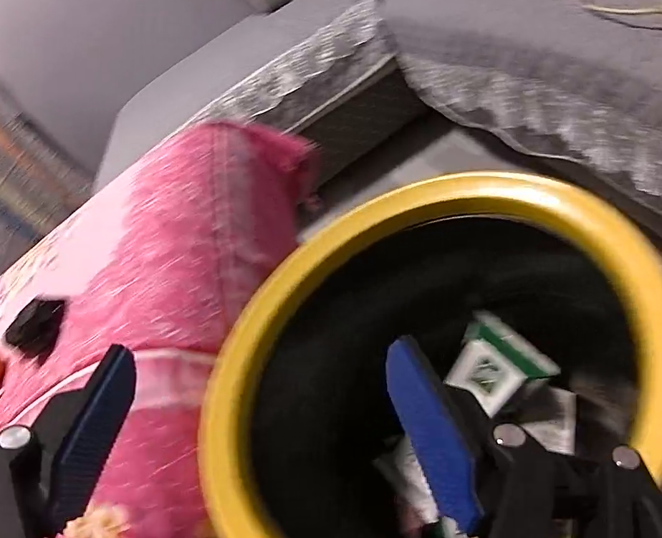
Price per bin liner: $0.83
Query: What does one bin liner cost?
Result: One bin liner costs $0.83.
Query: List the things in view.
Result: I can see a gripper, a round bin, a small carton and other litter inside it, a pink patterned cloth, a small black object and grey lace-trimmed furniture.
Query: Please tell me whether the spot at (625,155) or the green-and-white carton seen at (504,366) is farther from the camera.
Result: The spot at (625,155) is the more distant one.
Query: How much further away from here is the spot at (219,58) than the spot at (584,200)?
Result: 1141mm, approximately.
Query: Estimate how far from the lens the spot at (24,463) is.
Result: The spot at (24,463) sits about 63mm away.
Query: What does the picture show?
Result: A gripper with blue-padded fingers is held over a dark bin with a yellow rim, next to a pink cloth and grey furniture with lacy covers.
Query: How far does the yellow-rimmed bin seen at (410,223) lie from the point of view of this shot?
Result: It's roughly 307mm from the lens.
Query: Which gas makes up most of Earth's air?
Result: Nitrogen
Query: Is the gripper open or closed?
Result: The gripper is open, with its two fingers well apart.
